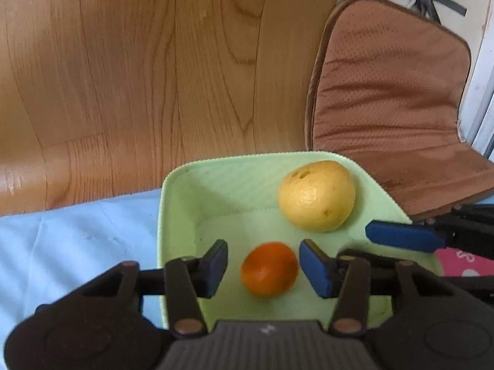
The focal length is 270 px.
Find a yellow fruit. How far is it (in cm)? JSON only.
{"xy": [316, 196], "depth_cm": 19.7}
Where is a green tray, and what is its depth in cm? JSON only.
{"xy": [220, 198], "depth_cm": 23.7}
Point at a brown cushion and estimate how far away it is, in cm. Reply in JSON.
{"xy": [388, 80], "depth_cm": 33.0}
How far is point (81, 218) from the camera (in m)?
0.220
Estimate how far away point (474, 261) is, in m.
0.210
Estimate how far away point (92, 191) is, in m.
0.255
